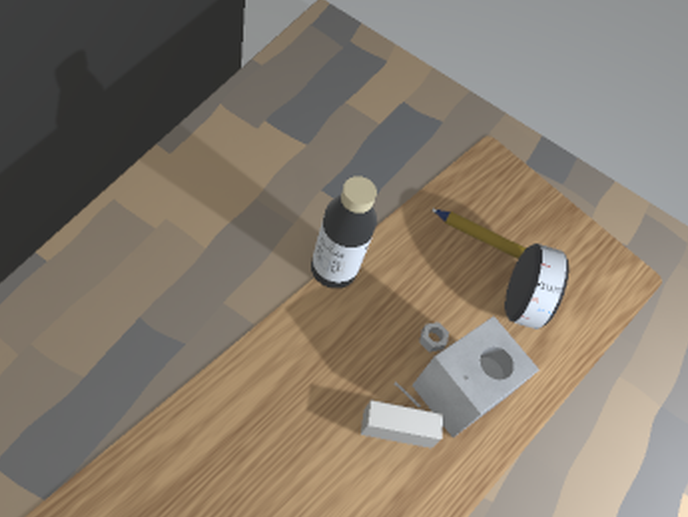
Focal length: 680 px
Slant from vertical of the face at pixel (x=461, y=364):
90°
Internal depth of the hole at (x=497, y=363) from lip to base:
25 millimeters
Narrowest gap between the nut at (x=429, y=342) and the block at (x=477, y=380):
12 millimeters
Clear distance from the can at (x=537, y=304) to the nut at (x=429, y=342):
65 millimeters
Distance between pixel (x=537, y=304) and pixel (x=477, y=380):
116 millimeters
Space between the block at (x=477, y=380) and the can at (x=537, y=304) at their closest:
44 millimeters
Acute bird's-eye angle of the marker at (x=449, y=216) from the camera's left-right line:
25°
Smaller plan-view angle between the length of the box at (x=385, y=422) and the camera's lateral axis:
8°
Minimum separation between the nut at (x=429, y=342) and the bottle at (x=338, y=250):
89 millimeters
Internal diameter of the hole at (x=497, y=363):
32 millimeters
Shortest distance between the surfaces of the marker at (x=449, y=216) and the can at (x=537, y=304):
17 millimeters
